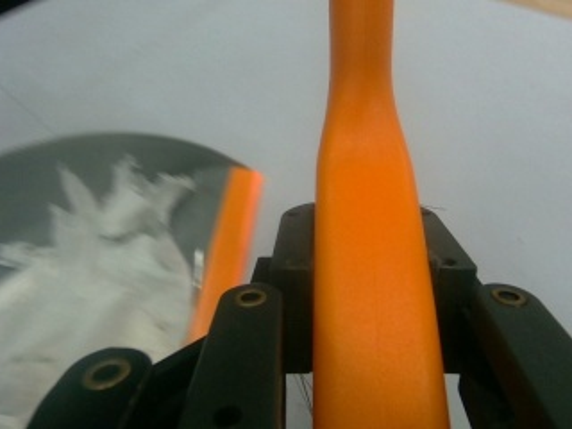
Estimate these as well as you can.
Input: closer one? pixel (403,199) / pixel (537,231)
Output: pixel (403,199)
Input: Between pixel (274,290) and pixel (197,399), what's closest to the camera?
Output: pixel (197,399)
Input: Based on this photo, what's the distance between pixel (376,270) and pixel (163,183), in centimetres? Digits only.
Output: 17.6
